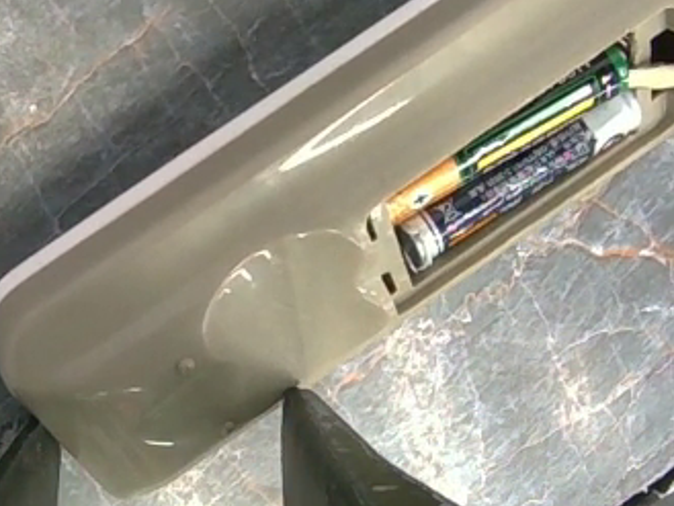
The camera is separated from the spot at pixel <554, 257> by 208 mm.
The camera is separated from the spot at pixel <607, 224> by 216 mm.
The camera sees the spot at pixel <384, 410> at a depth of 193 mm.
The camera sees the spot at pixel <642, 341> at a depth of 240 mm.
The spot at pixel <541, 66> lies at roughly 136 mm from the camera.
The distance between the lens and the spot at pixel <314, 433> is 119 mm.
The camera is separated from the spot at pixel <166, 68> by 138 mm.
